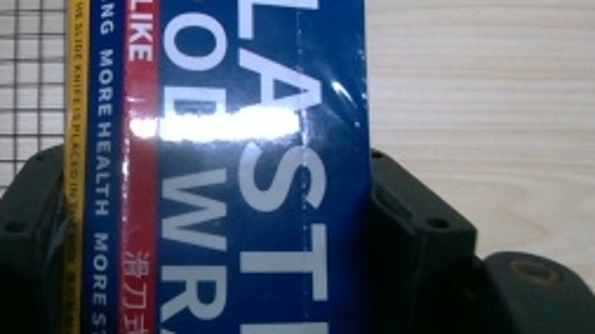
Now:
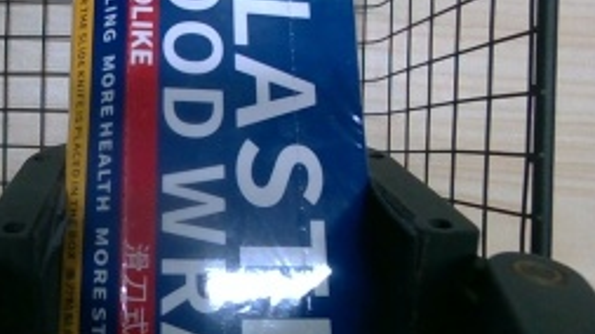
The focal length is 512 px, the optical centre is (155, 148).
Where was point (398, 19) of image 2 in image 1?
hidden
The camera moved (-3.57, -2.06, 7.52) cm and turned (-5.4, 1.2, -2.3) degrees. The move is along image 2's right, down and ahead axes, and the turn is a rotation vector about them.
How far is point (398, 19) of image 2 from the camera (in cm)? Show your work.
Same point in image 1: hidden, so can't triangulate
Depth ≈ 18.6 cm
